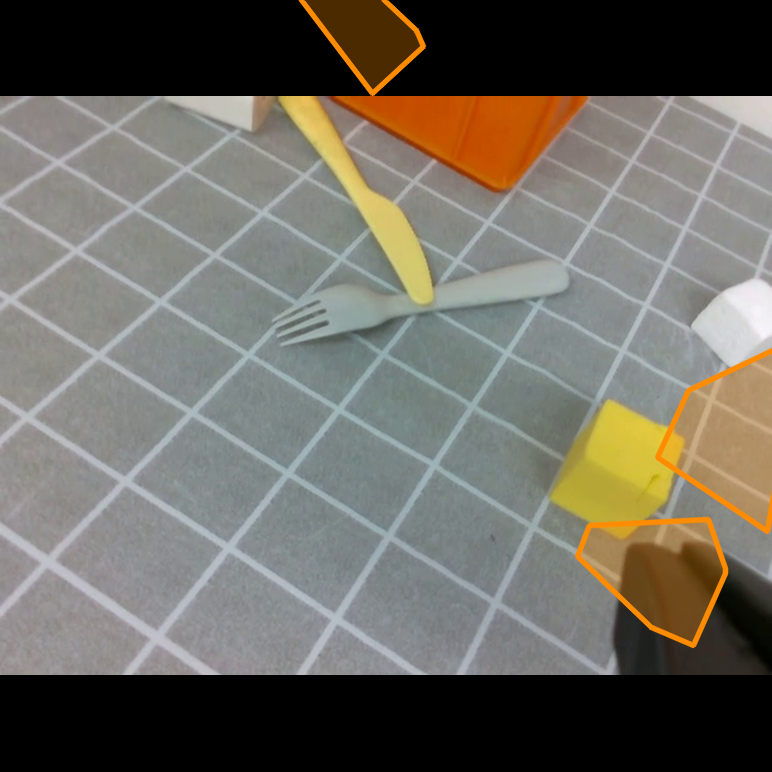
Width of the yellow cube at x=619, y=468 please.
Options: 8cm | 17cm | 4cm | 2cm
4cm
